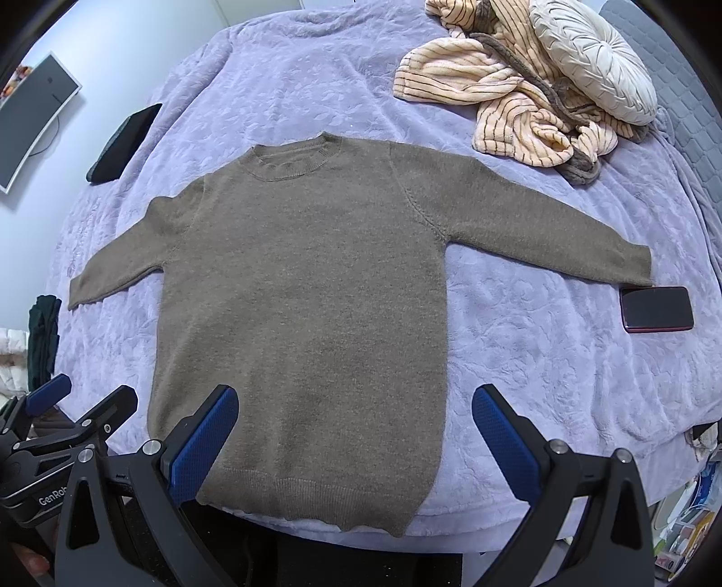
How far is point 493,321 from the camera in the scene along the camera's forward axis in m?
0.295

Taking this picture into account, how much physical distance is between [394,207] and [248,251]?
0.209m

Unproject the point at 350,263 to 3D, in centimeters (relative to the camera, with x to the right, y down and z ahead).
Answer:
(-0.4, -5.5, 33.7)

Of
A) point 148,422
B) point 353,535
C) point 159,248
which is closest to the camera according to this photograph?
point 353,535

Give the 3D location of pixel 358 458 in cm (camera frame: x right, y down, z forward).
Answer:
(0.4, 15.9, 26.5)

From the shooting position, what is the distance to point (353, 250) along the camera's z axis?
343 mm

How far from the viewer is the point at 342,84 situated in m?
0.450

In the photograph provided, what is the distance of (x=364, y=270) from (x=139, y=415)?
0.400 m

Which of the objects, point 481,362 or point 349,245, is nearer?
point 481,362

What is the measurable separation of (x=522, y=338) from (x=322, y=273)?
0.255m

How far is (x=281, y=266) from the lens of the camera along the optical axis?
34.8cm

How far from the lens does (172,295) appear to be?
36.2 cm

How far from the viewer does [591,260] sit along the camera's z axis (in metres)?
0.289

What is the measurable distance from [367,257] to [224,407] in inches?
10.53

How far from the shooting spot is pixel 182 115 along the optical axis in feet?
1.710

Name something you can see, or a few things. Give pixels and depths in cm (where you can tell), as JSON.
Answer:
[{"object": "phone", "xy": [657, 308]}, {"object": "round cream cushion", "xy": [596, 63]}, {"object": "striped peach garment", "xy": [510, 109], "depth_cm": 35.3}]

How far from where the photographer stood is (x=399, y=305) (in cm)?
31.5

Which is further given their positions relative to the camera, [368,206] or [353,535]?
[368,206]
